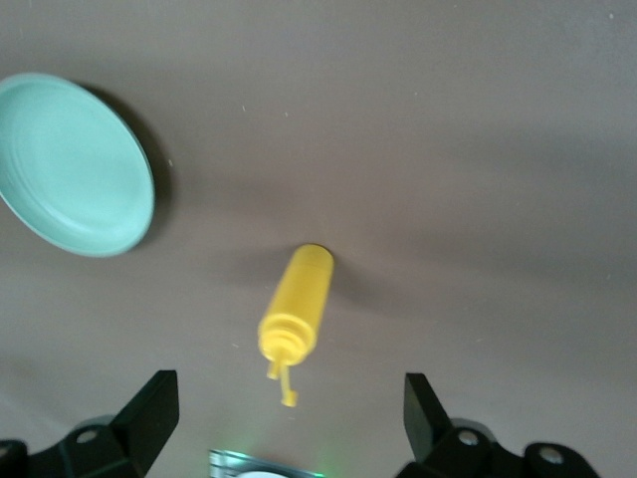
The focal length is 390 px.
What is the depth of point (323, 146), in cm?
38.2
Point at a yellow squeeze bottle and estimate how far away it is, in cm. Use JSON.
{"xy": [297, 307], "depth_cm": 33.2}
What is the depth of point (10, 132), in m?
0.422
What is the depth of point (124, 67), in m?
0.378
